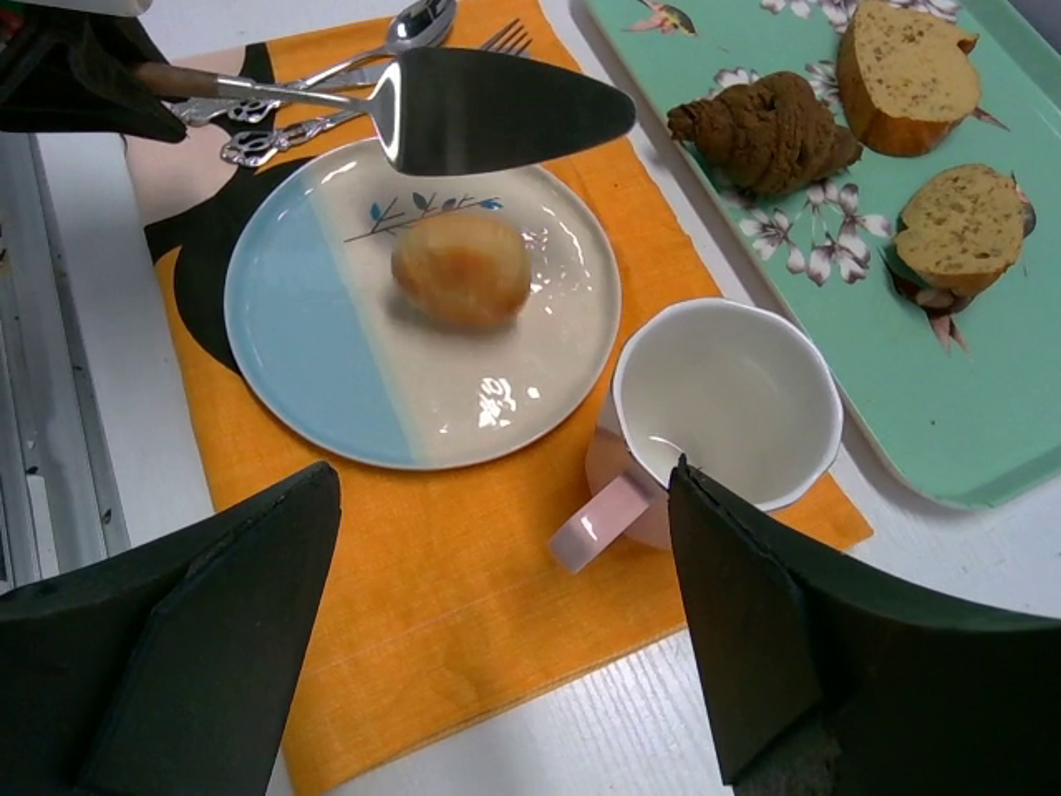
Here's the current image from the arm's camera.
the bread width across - 2.8 inches
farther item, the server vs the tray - the tray
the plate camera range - 13.4 inches
